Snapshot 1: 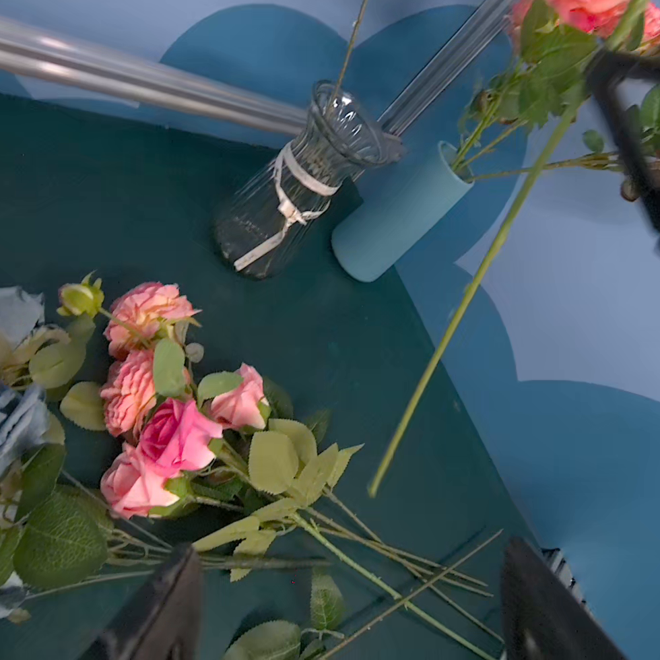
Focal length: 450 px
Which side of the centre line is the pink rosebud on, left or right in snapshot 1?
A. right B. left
B. left
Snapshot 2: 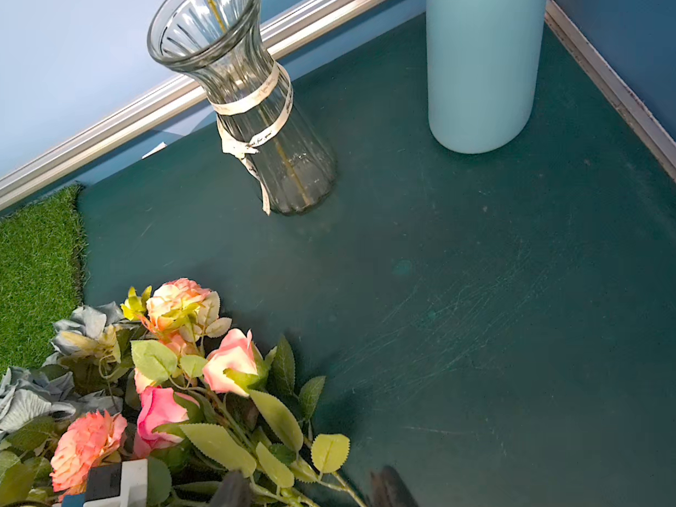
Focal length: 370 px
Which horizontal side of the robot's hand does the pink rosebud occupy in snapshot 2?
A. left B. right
A. left
